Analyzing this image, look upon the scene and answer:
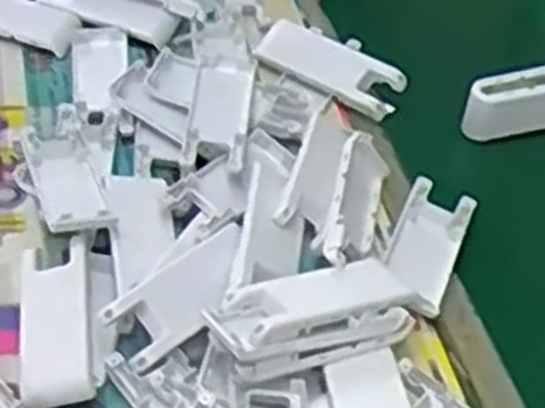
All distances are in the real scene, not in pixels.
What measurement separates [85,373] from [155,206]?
0.12 m

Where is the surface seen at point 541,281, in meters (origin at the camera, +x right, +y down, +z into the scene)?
(0.167, 0.049, 0.637)

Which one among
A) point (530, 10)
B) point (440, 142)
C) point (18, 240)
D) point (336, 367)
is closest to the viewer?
point (336, 367)

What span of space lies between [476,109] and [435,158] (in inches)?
1.66

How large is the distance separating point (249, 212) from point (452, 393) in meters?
0.15

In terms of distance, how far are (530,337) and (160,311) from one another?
0.23 meters

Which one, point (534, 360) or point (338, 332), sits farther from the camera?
point (534, 360)

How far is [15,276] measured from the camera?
541mm

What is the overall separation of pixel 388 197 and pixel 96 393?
233 mm

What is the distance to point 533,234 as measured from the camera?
0.66 m

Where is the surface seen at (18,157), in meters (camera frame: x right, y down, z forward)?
(-0.161, -0.030, 0.611)

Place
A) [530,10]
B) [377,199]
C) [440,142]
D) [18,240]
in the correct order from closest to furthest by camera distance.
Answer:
[18,240] → [377,199] → [440,142] → [530,10]

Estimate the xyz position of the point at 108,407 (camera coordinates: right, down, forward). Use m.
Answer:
(-0.085, 0.106, 0.504)

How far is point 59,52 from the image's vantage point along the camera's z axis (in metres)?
0.69

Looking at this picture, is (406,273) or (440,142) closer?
(406,273)

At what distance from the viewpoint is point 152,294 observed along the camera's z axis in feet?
1.71

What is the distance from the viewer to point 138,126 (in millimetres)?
640

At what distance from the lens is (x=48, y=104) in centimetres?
64.5

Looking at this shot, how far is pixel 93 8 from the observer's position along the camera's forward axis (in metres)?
0.70

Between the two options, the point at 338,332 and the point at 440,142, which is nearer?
the point at 338,332

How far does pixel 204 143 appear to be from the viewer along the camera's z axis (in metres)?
0.61

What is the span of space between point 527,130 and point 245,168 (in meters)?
0.22

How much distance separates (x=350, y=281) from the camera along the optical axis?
1.789ft
